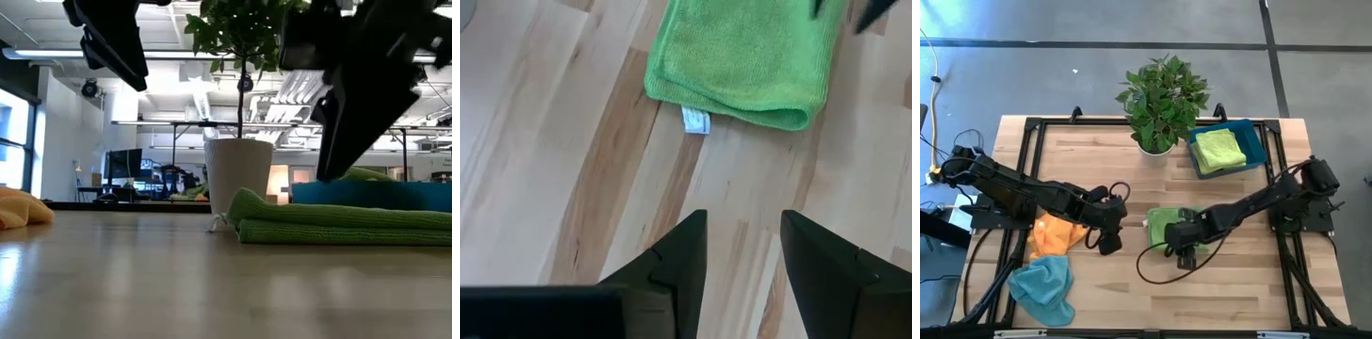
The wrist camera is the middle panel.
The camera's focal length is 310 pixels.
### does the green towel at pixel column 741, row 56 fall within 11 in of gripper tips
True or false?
true

